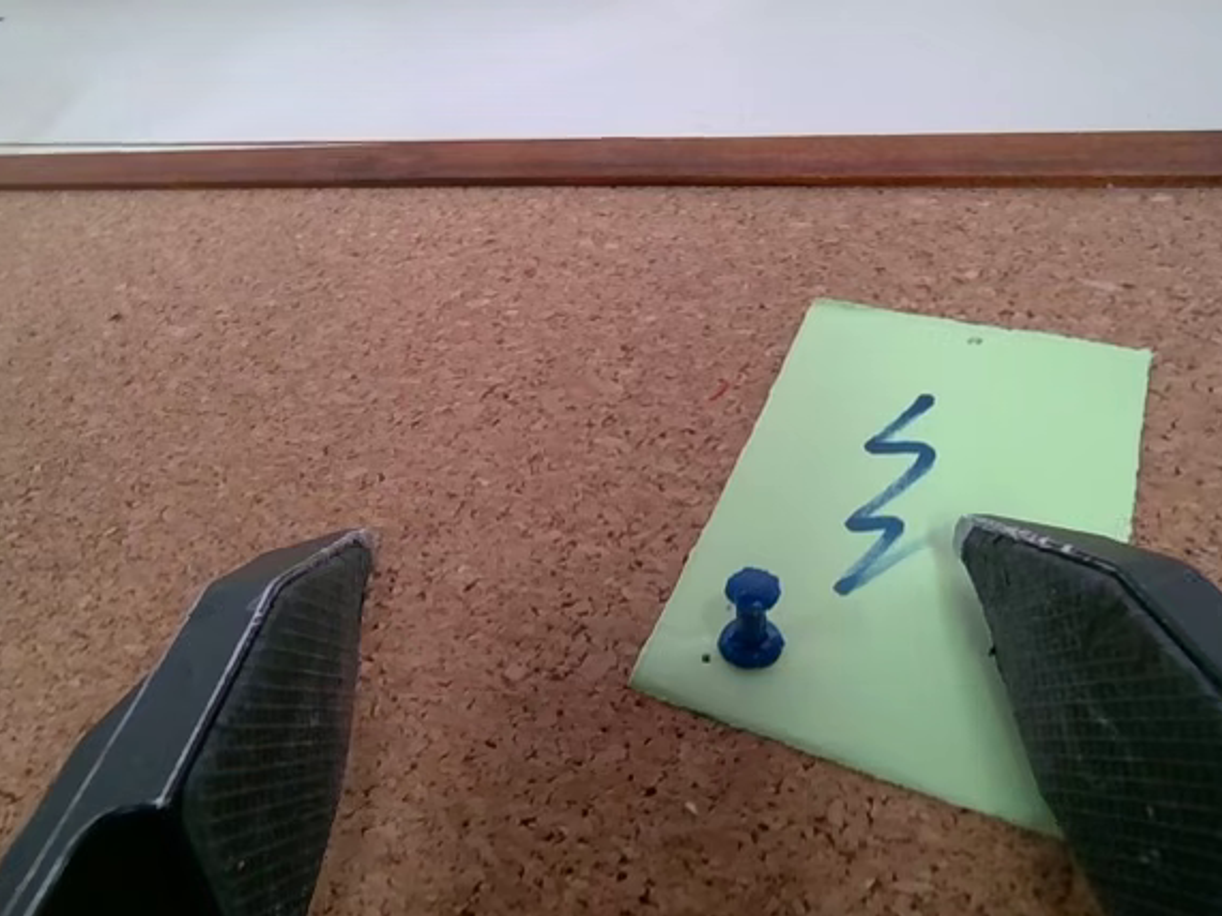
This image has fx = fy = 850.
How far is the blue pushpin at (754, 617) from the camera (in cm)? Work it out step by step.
Real size ≈ 1.3 cm
Opposite edges: (747, 669), (762, 569)
Size in the image = √((762 − 747)² + (669 − 569)²) = 101 px
Distance = focal length × real size / size in the image = 850 × 1.3 / 101 = 10.9 cm
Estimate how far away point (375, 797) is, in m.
0.102
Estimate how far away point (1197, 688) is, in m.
0.064
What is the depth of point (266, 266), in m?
0.192
